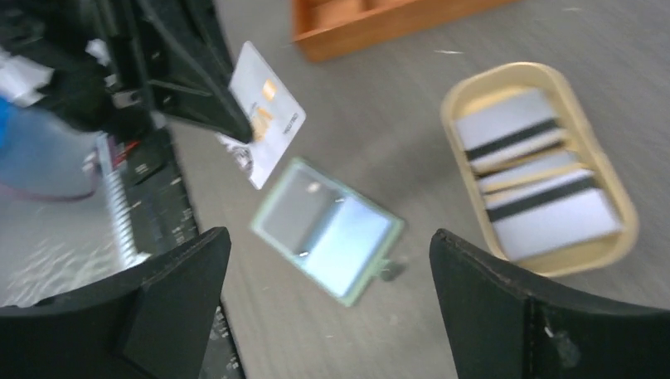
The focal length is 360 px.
From the camera, how far is the surface at <52, 288>?
(1) 43.0 inches
(2) 10.6 inches
(3) 86.5 inches
(4) 21.4 inches
Answer: 4
Report the depth value at the surface at <99, 326>.
(1) 3.8 inches
(2) 2.6 inches
Answer: 2
So how far is the surface at <57, 255> from the surface at <307, 162>?
(1) 17.6 inches
(2) 28.4 inches
Answer: 1
If I drew a straight line from the surface at <99, 326> to the surface at <609, 125>, how long would it be?
(1) 15.8 inches
(2) 7.7 inches
Answer: 1
